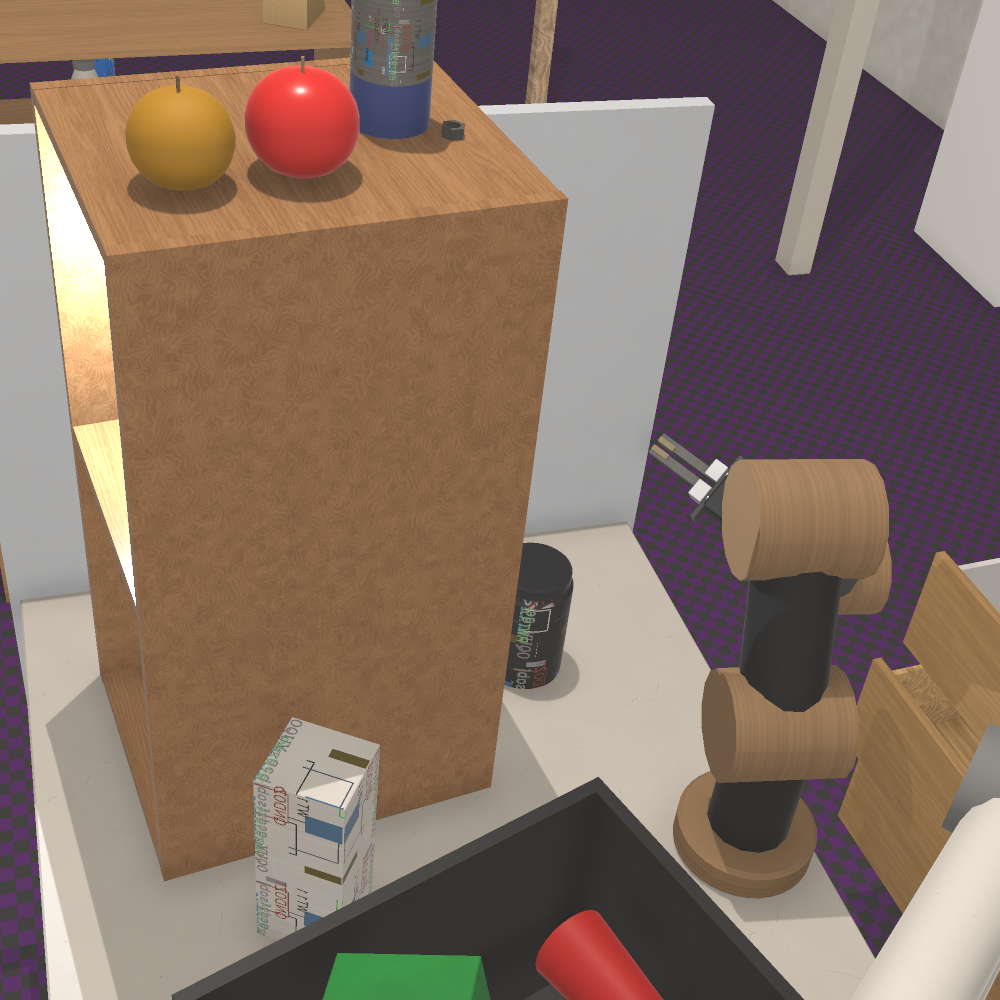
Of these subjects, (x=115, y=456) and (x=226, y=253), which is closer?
(x=226, y=253)

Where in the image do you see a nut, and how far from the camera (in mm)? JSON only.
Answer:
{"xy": [453, 130], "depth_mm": 1041}

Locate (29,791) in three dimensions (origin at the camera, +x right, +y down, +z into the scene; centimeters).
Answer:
(-69.5, 43.1, 210.9)

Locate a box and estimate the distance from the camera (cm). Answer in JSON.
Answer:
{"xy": [313, 826], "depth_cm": 111.4}

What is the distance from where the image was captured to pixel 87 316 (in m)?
1.181

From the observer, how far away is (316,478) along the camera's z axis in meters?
1.050

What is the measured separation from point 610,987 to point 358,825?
0.768 ft

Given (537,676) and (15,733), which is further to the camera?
(15,733)

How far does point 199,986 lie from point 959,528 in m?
2.148

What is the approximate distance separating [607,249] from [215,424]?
0.604 metres

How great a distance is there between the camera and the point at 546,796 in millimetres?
1375

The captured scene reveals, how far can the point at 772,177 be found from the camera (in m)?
3.990

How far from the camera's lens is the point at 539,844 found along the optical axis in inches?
45.62

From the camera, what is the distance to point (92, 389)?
1225 millimetres

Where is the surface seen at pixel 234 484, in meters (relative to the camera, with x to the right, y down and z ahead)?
(-0.190, -0.011, 1.022)

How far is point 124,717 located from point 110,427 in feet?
1.022

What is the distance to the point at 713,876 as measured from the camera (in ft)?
4.253

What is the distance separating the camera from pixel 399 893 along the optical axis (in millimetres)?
1072

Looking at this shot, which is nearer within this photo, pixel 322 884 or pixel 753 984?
pixel 753 984
